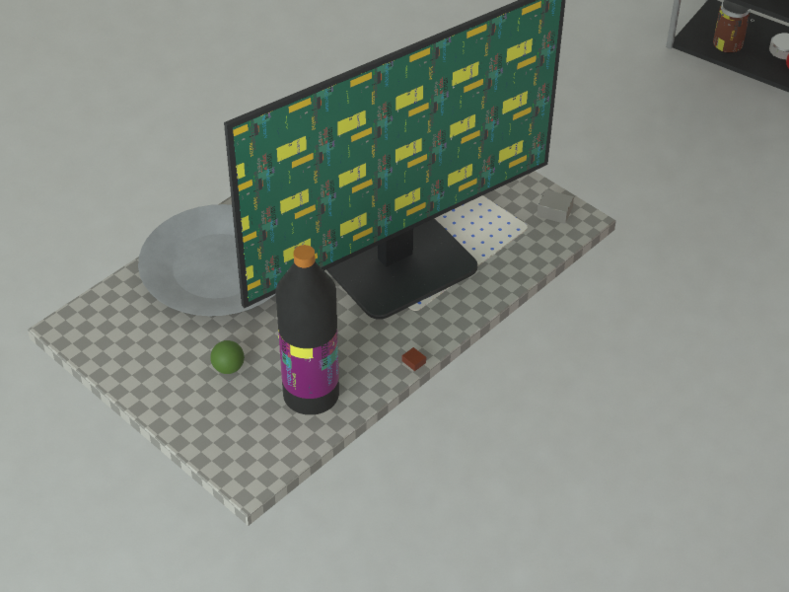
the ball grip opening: 0.05 m
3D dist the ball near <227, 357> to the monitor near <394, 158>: 0.40 m
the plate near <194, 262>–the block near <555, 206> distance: 0.63 m
